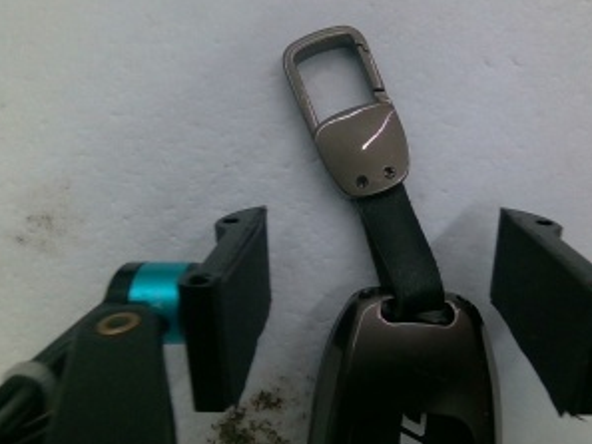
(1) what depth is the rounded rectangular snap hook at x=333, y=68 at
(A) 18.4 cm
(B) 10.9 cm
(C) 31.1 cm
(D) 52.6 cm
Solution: B
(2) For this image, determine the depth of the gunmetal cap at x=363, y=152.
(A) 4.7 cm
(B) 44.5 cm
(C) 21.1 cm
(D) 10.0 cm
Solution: D
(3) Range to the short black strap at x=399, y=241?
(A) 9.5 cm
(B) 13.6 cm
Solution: A
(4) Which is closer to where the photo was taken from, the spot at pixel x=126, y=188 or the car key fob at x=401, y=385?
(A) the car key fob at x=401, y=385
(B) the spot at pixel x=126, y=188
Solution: A
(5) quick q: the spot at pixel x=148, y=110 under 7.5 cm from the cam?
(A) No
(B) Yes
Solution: A
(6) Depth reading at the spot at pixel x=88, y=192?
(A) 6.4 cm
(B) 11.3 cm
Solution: B
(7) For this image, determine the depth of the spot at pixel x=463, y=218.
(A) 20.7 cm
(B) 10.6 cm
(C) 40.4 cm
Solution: B
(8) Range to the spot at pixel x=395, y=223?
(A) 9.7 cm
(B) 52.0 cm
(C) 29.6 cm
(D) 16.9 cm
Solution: A
